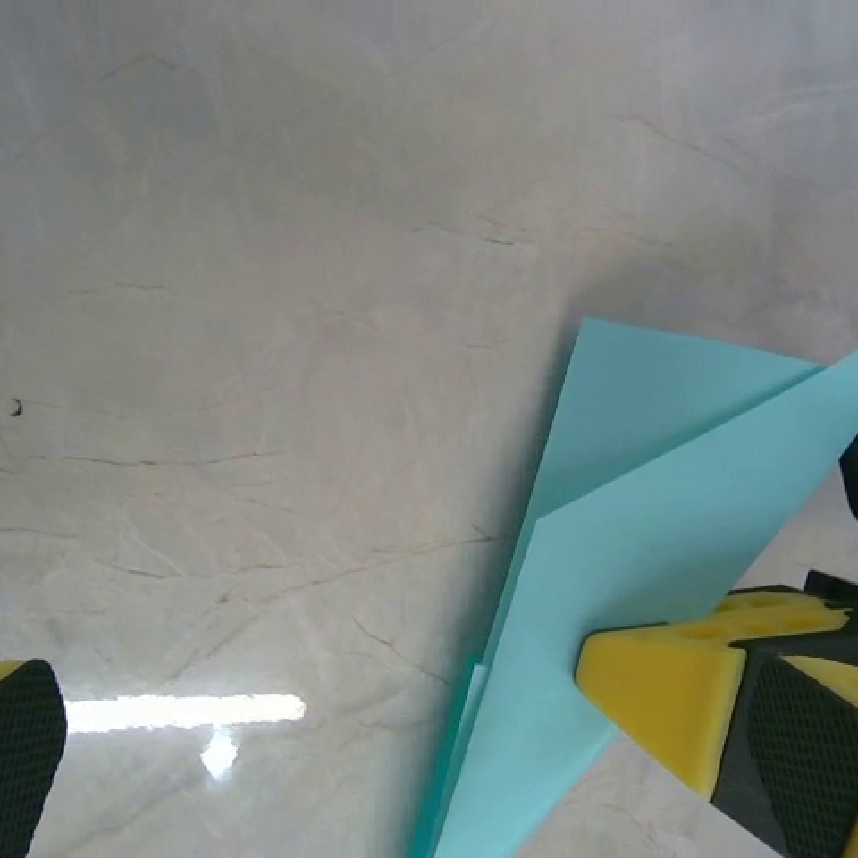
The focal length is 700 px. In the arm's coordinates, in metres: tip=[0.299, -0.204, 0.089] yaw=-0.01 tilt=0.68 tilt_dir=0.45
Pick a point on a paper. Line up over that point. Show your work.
Paper: at (687, 445)
Going straight down, the gripper lands at: (203, 551)
Error right in the picture ≈ 0.118 m
Error up in the picture ≈ 0.014 m
Picture right, in the arm's axes = (cos(yaw), sin(yaw)) = (cos(-0.01), sin(-0.01)) = (1.000, -0.010)
Picture up, in the arm's axes = (-sin(yaw), cos(yaw)) = (0.010, 1.000)
Move = error right * picture right + error up * picture up = 0.118 * (1.000, -0.010) + 0.014 * (0.010, 1.000) = (0.118, 0.013) m
Target = tip + move = (0.299, -0.204) + (0.118, 0.013) = (0.417, -0.191) m
Distance to move = sqrt(0.118^2 + 0.013^2) = 0.119 m
Lined up before moving (within 0.02 m)? 0.119 >= 0.02, so no
